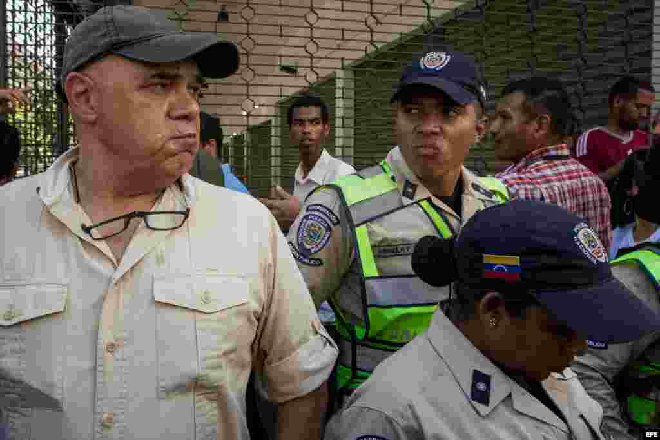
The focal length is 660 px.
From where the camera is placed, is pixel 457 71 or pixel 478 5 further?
pixel 478 5

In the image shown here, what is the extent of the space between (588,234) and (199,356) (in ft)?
3.36

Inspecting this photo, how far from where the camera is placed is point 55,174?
1792mm

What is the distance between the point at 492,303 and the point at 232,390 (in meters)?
0.71

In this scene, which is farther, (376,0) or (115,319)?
(376,0)

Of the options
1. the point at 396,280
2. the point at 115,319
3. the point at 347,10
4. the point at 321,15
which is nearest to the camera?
the point at 115,319

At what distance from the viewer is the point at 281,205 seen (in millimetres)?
2973

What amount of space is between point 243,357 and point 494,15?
6.06 meters

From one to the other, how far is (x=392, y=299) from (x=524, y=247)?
2.28 feet

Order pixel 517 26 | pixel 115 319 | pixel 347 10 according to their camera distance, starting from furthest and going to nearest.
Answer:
pixel 517 26, pixel 347 10, pixel 115 319

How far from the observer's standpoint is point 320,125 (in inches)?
210

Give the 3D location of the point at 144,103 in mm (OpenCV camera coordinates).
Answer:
(-479, -300, 1696)

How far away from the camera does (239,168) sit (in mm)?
13859

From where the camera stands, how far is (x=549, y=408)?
1.71 metres

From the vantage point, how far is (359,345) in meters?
2.25

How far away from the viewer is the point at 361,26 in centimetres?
858

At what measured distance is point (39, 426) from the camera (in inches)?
63.2

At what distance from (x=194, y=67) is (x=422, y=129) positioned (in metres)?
0.89

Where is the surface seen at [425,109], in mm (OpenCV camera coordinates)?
(349, -402, 2404)

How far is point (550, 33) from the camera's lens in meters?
6.97

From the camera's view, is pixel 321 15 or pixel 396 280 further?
pixel 321 15

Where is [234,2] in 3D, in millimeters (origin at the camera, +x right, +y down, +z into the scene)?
(-796, -1820, 5520)

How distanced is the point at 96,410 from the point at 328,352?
638mm
